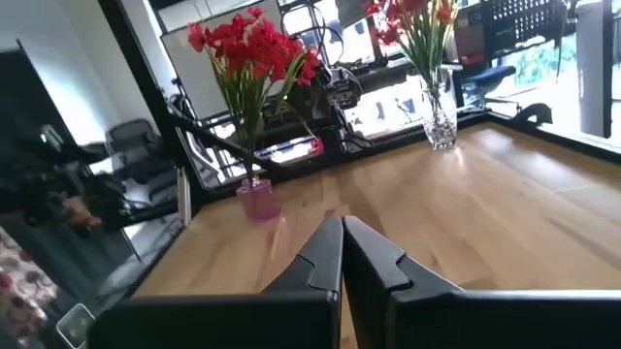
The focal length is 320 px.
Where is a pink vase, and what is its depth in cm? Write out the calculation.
Pixel: (257, 198)
Edges: (252, 186), (268, 219)
Size in pixels = √((268 − 252)² + (219 − 186)²) = 37 px
Physical size ≈ 7.2 cm
Distance = focal length × physical size ÷ size in pixels = 320 × 7.2 ÷ 37 = 62.3 cm
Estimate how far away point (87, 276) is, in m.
2.320
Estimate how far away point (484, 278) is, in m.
0.313
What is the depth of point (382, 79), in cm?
108.9
